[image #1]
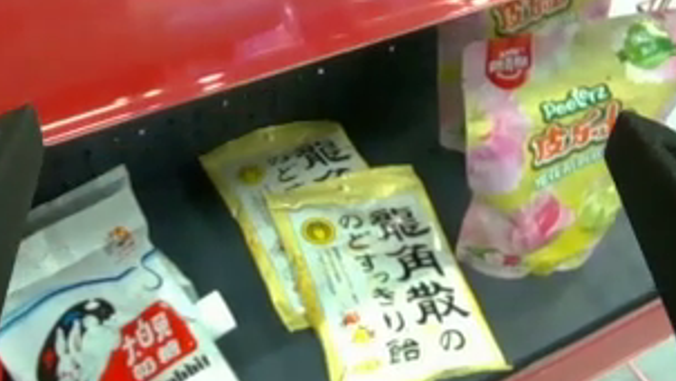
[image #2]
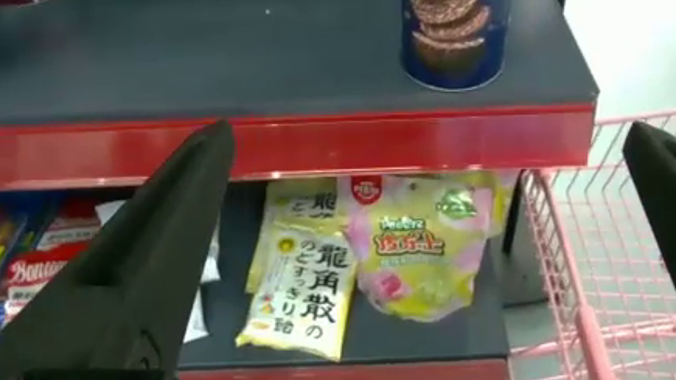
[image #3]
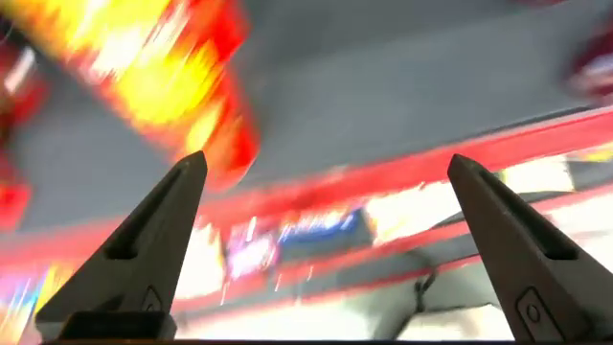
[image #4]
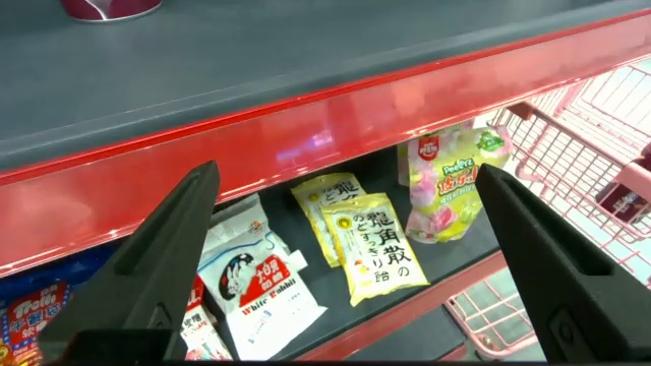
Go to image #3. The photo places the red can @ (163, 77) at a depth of 18.4 centimetres.
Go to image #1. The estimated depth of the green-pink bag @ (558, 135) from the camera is 52.7 centimetres.
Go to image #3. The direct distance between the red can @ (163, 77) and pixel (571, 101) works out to 35.8 centimetres.
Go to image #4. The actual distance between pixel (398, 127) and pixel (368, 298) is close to 39.1 centimetres.
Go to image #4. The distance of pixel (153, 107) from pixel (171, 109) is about 0.8 centimetres.
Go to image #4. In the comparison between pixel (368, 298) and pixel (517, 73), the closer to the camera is pixel (517, 73).
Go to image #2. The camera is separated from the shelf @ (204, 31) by 39.0 centimetres.
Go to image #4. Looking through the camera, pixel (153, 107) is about 14.8 centimetres away.
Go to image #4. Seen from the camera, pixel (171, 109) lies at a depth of 14.9 centimetres.
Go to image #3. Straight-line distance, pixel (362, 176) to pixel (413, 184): 5.7 centimetres.
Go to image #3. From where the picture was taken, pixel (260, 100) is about 33.7 centimetres away.
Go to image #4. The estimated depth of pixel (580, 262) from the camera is 8.7 centimetres.
